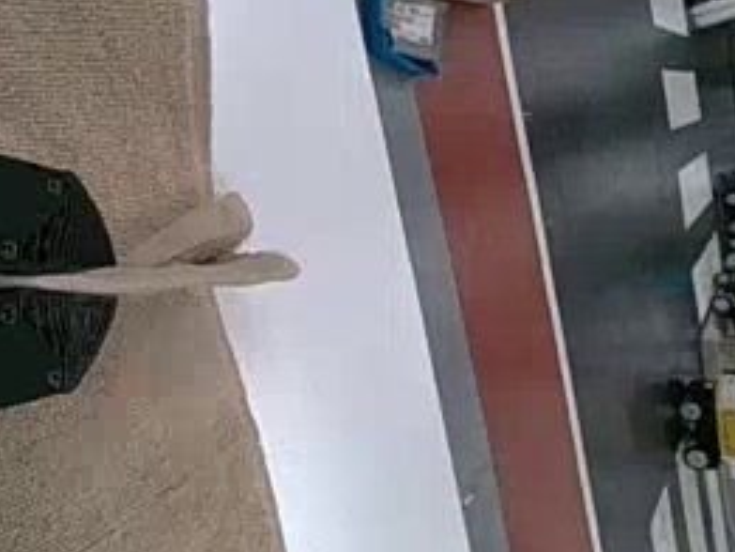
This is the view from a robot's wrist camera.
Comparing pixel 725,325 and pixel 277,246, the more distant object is pixel 725,325.
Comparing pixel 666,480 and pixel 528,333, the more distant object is pixel 666,480.
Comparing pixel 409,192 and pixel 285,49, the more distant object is pixel 409,192.
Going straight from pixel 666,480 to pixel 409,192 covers 12 feet.
